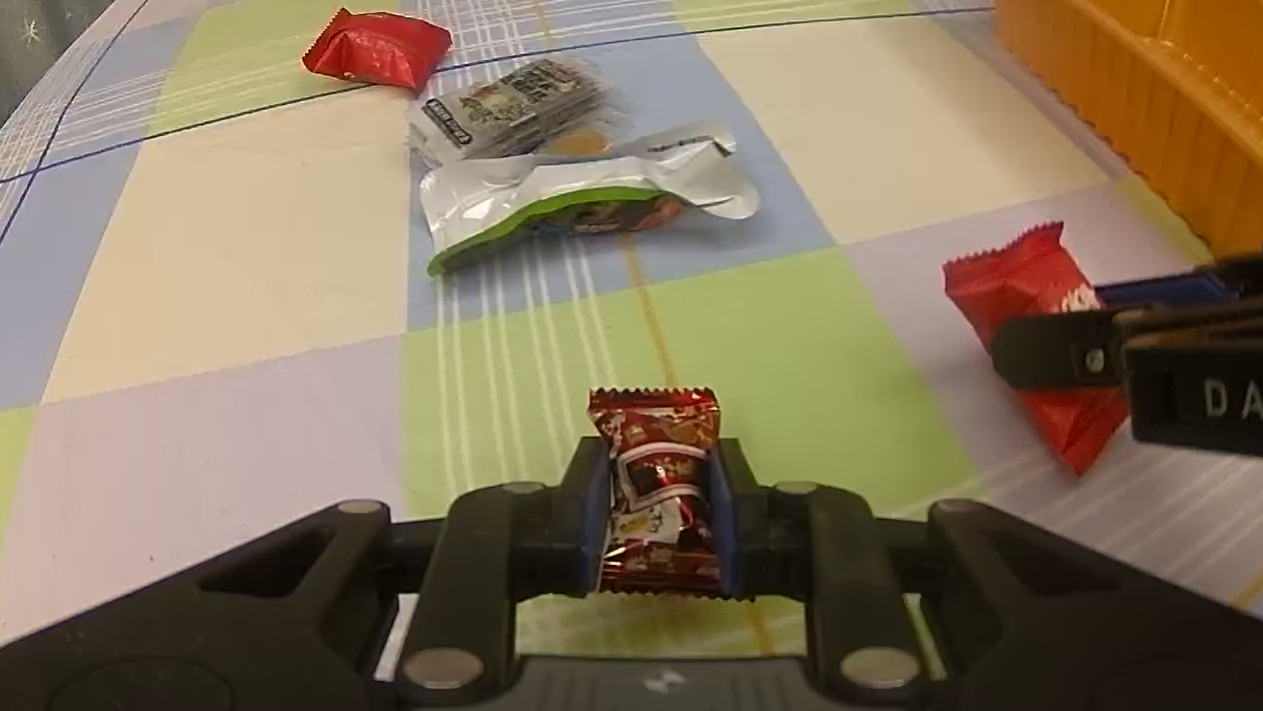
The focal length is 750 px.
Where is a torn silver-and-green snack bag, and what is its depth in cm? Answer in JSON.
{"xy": [480, 206], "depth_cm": 24.6}
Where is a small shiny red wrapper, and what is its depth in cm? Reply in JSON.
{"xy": [385, 48], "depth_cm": 32.8}
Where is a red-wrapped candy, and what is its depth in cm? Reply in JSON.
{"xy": [659, 437], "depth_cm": 15.7}
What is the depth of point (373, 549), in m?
0.085
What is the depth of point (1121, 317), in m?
0.138
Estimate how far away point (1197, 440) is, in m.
0.102
